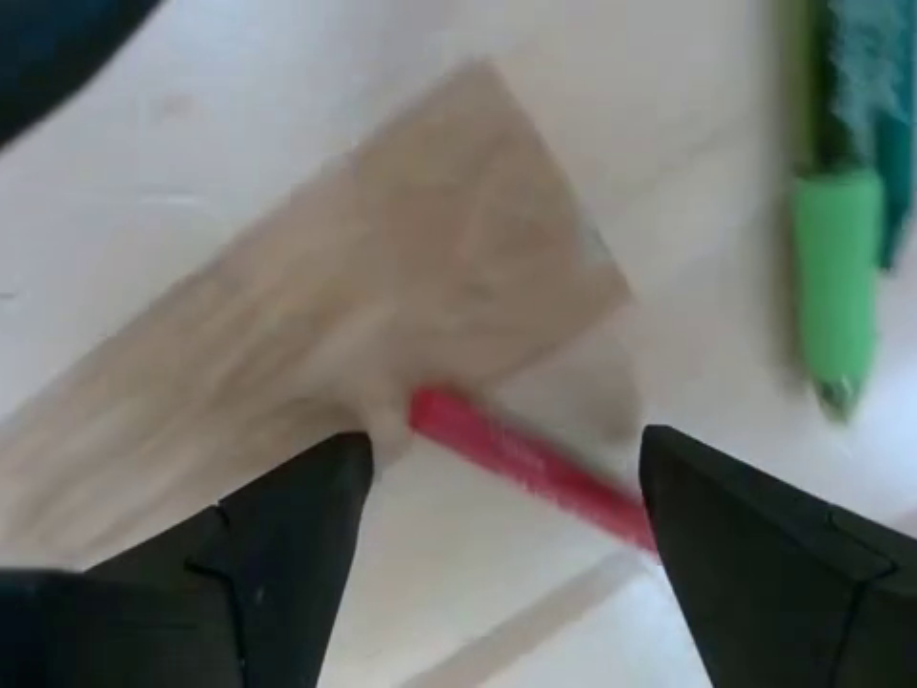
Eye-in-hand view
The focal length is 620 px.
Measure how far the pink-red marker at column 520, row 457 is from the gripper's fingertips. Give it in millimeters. 6 mm
